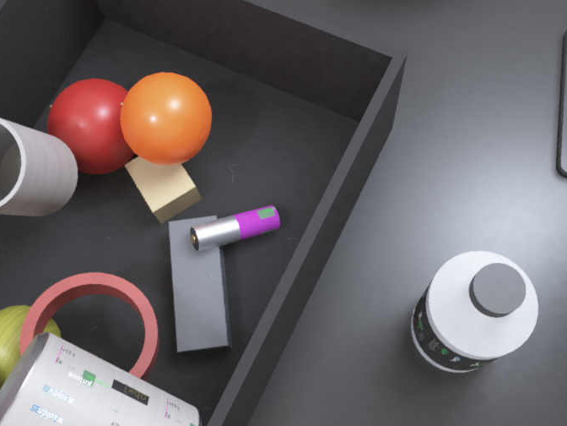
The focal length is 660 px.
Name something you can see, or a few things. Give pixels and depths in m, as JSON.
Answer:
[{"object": "block", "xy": [164, 187], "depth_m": 0.538}]

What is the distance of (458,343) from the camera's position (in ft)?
1.363

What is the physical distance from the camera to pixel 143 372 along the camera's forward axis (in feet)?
1.492

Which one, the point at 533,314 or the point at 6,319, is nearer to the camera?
the point at 533,314

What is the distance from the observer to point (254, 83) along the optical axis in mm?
598

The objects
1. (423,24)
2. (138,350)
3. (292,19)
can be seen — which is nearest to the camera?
(292,19)

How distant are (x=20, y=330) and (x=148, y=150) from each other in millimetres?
159

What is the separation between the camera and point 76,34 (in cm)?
60.0

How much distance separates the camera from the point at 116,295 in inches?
19.42

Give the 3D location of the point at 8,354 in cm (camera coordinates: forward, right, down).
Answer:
(47.0, -19.6, 10.0)

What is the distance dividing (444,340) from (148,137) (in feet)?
0.819

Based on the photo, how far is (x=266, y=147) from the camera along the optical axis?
0.577m

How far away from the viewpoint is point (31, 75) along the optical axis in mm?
566

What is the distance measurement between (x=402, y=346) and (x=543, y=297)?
118mm

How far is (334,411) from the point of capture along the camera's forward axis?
505mm

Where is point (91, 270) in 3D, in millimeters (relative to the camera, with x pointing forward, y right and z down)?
(551, -160, 48)

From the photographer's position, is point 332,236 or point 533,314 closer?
point 533,314

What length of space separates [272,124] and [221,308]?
172 mm
